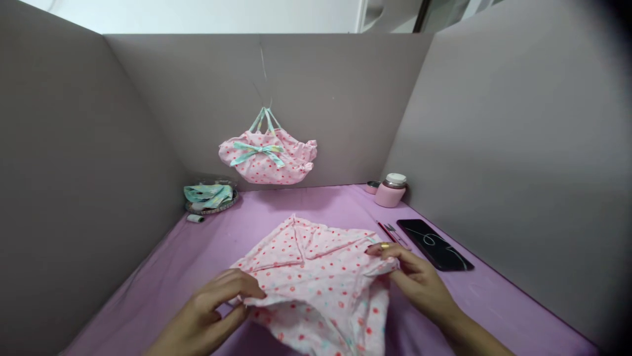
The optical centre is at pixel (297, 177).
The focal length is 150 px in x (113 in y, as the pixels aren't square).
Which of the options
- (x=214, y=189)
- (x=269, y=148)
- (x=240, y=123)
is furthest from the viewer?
(x=240, y=123)

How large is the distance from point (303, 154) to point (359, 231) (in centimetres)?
32.7

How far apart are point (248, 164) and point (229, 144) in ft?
0.301

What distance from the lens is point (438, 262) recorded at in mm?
351

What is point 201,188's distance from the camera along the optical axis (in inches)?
21.08

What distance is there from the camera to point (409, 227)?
17.76 inches

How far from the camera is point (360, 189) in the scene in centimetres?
65.4

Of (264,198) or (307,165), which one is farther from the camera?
(264,198)

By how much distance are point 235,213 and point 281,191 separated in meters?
0.219

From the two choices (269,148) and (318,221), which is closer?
(269,148)

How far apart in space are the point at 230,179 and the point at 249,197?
12.1 cm

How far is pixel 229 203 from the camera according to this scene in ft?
1.776

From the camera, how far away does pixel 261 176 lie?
0.449 meters

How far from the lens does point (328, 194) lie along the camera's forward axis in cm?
62.8

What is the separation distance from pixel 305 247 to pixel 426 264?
24.7cm

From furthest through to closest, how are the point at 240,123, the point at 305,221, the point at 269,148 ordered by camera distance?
the point at 240,123 → the point at 305,221 → the point at 269,148

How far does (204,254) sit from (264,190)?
362 millimetres

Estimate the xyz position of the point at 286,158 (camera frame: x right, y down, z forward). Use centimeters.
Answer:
(-3.0, -7.2, 43.3)

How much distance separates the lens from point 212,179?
1.950ft

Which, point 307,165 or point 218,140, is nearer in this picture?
point 307,165

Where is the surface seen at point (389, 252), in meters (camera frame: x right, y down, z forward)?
(0.133, 0.141, 0.221)

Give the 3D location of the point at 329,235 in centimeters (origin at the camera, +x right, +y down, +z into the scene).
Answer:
(8.5, 20.4, 40.9)

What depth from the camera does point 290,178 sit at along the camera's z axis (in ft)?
1.501
